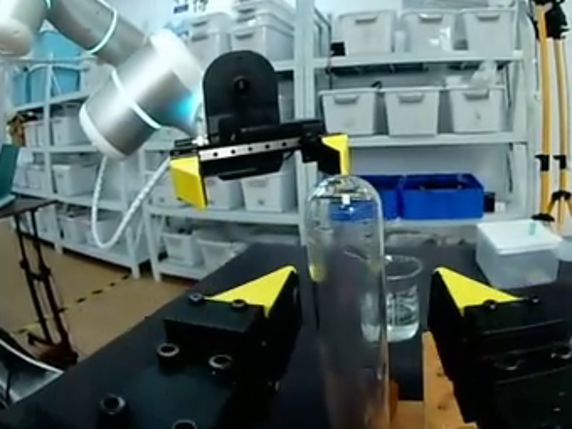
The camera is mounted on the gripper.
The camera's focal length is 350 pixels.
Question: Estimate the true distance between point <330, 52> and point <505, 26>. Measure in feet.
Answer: 3.4 ft

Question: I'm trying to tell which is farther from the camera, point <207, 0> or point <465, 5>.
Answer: Point <207, 0>

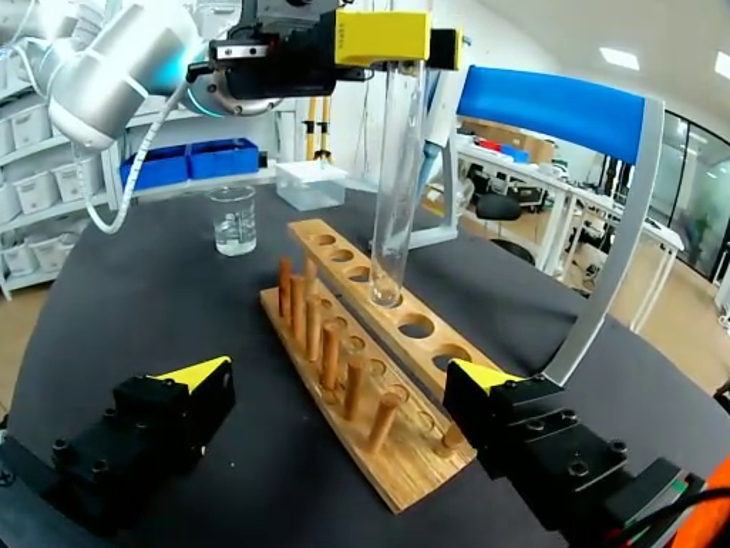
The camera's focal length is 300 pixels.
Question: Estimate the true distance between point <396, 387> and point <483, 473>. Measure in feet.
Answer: 0.3 ft

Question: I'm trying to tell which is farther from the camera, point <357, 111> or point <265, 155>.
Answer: Point <357, 111>

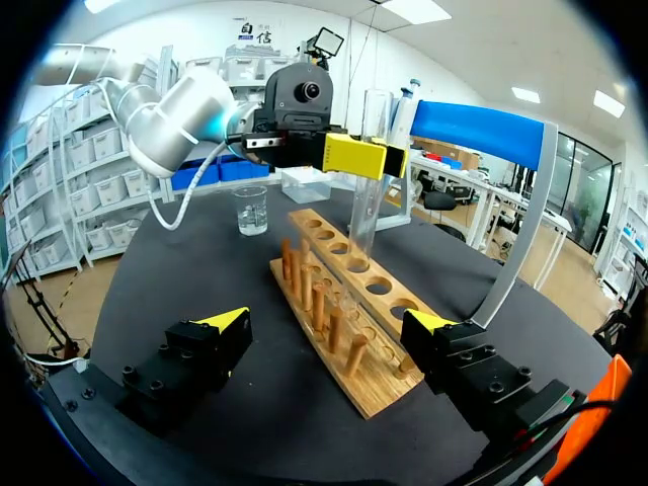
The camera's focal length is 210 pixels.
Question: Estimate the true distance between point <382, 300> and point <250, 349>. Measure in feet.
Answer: 0.5 ft

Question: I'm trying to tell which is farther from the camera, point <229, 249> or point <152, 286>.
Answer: Point <229, 249>

